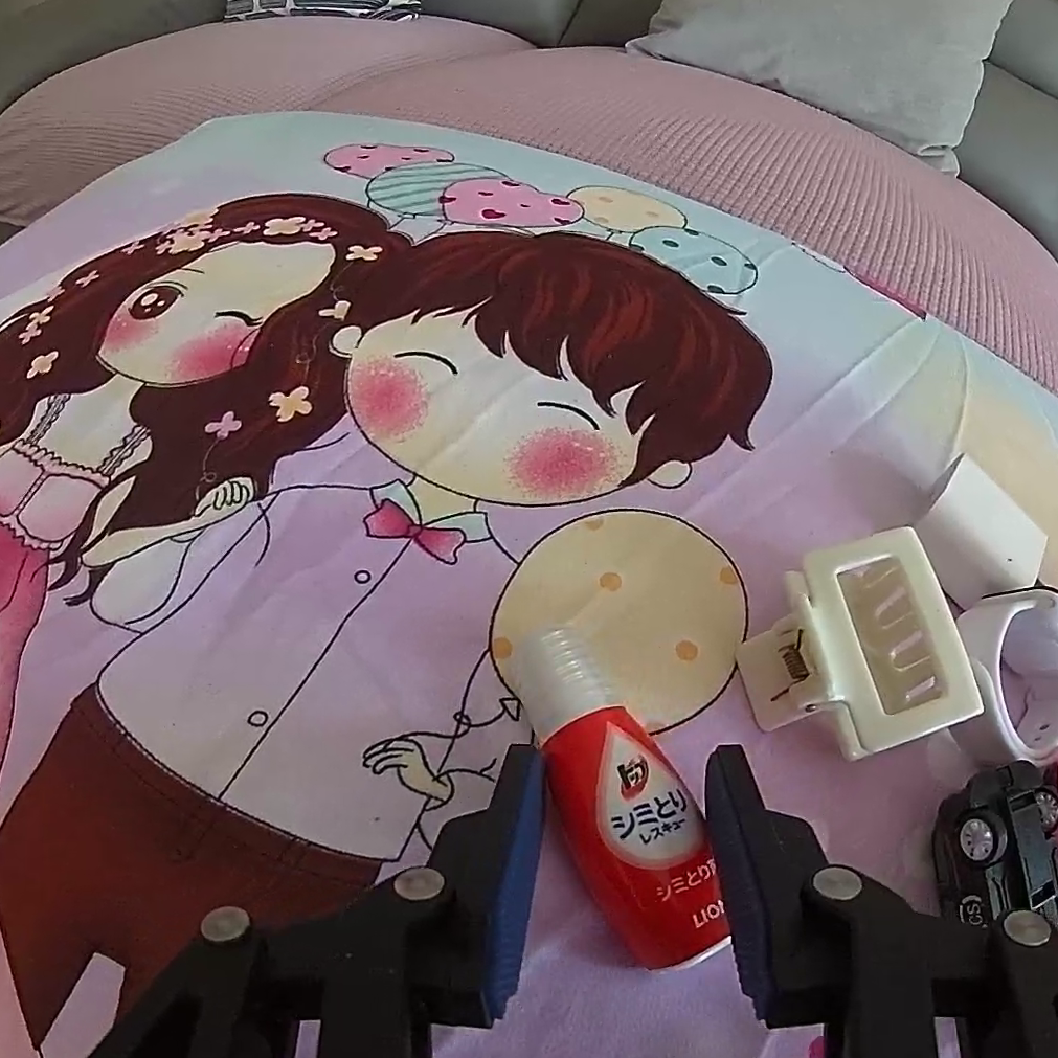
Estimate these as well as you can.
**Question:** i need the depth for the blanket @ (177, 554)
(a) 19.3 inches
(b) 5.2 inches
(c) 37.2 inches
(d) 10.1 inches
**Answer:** b

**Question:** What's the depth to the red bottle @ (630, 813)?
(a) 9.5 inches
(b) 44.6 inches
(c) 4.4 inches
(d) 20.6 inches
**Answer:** c

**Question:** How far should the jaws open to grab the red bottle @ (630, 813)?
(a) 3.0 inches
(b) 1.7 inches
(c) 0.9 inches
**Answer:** c

